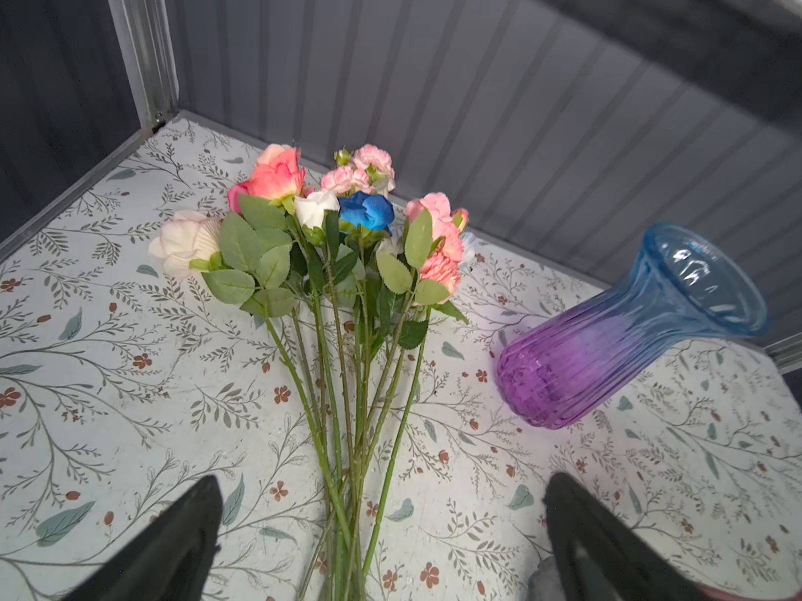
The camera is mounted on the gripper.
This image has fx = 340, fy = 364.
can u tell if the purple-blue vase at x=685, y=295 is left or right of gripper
Right
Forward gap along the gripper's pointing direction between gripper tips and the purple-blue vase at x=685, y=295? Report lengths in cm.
14.6 centimeters
